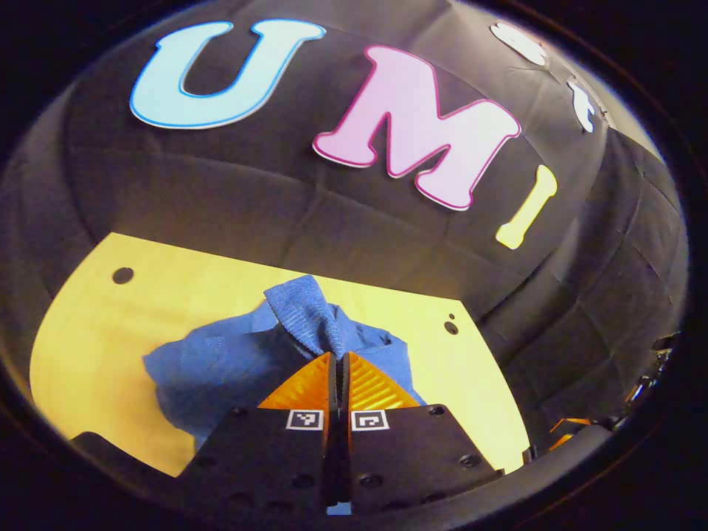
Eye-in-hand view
Depth-wise, of point column 252, row 262 and point column 367, row 405, the nearer is point column 367, row 405.
Point column 157, row 240 lies at a distance from point column 252, row 262 of about 0.247 meters.
The camera depth at point column 150, row 216 is 0.346 meters.
Of the two, point column 157, row 240 and point column 289, row 139, the farther is point column 157, row 240.
The camera sees point column 355, row 160 at a depth of 0.369 meters.
